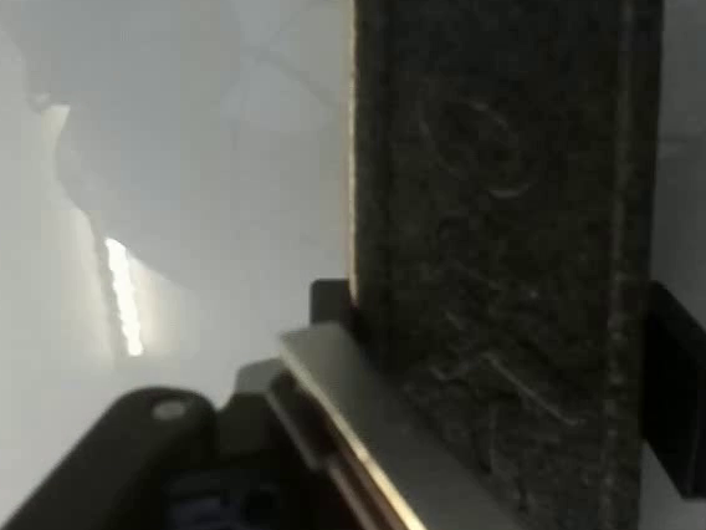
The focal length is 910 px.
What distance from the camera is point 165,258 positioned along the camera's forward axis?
203 millimetres

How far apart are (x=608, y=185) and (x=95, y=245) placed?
0.12 m

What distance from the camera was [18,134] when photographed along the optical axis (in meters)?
0.20

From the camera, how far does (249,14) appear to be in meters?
0.19

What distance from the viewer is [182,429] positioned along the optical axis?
0.359 feet

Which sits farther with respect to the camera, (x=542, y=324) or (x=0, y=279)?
(x=0, y=279)

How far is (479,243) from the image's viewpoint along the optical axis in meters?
0.15

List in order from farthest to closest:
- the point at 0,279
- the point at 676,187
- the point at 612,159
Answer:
the point at 0,279, the point at 676,187, the point at 612,159

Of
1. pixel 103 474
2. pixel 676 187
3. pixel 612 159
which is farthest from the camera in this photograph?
pixel 676 187

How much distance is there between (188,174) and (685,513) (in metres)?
0.12

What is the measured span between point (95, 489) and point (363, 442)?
2.9 cm

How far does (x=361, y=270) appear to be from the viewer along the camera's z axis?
151mm

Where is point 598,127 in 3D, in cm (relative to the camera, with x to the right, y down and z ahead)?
(3.9, -2.2, 14.4)

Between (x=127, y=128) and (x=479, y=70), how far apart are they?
0.296 ft

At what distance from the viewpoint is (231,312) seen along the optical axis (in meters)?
0.20

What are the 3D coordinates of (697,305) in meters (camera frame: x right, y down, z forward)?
(0.068, 0.008, 0.184)

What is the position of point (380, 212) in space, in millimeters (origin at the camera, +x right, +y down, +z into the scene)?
(4, -9, 148)

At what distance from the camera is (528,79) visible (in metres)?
0.14

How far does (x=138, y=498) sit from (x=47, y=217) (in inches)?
4.88

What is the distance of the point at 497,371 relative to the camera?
0.15 metres

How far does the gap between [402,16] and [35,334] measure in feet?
0.40

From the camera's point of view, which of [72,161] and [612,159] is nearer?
[612,159]

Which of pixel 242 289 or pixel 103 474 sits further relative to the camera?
pixel 242 289
